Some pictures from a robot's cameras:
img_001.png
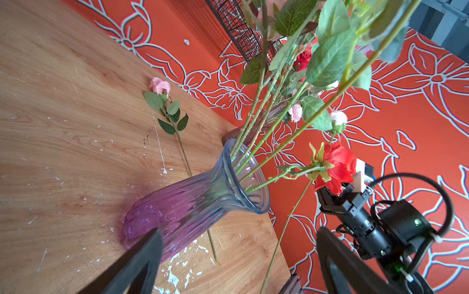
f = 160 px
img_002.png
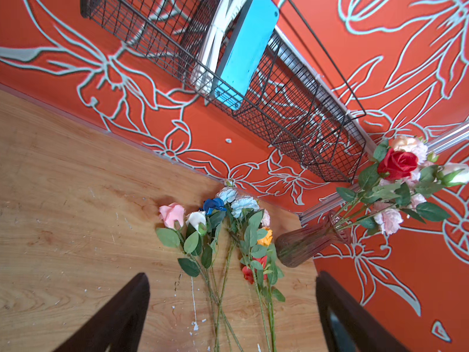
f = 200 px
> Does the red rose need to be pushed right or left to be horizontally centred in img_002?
left
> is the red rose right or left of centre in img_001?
right
